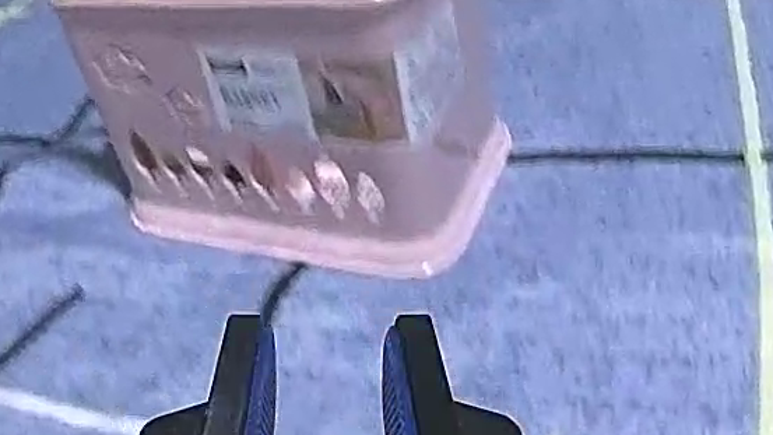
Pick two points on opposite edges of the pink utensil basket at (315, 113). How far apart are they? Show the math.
Physical size ≈ 15.1 cm
Opposite edges: (87, 83), (487, 29)
Apparent size = √((487 - 87)² + (83 - 29)²) = 404 px
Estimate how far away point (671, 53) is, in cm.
38.0
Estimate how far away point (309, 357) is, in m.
0.279
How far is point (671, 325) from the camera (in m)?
0.253
